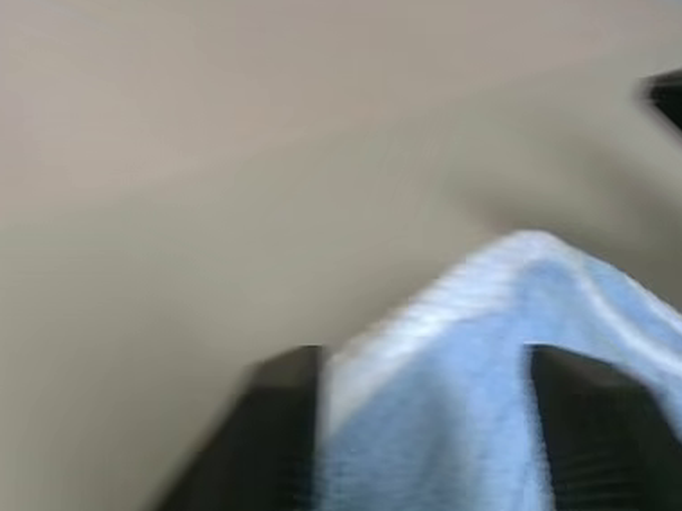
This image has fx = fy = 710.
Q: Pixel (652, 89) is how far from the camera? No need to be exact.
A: 20 cm
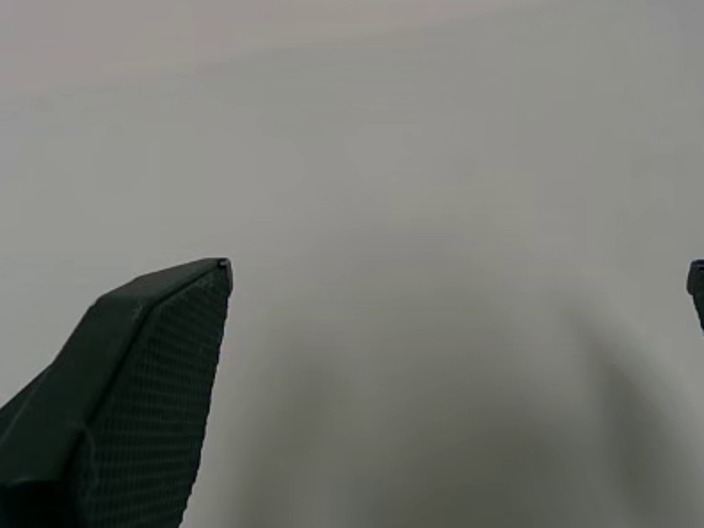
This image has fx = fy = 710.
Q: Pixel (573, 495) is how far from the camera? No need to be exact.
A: 14 cm
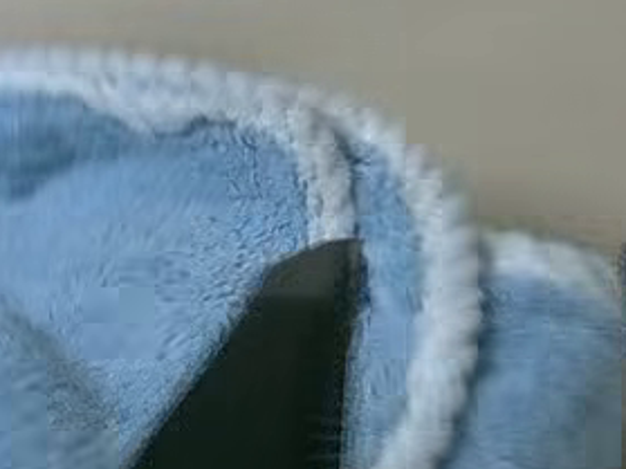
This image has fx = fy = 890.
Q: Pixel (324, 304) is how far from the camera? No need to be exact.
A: 8 cm
